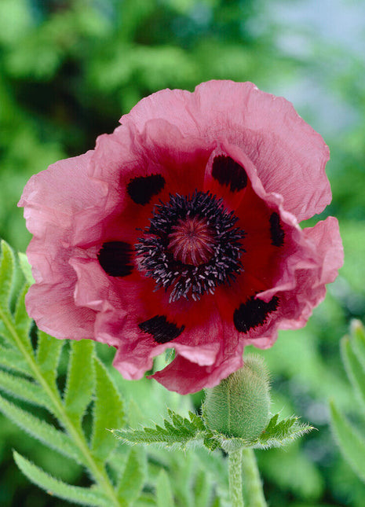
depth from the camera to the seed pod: 0.31 m
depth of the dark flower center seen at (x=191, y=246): 0.36 m
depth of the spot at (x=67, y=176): 0.33 m
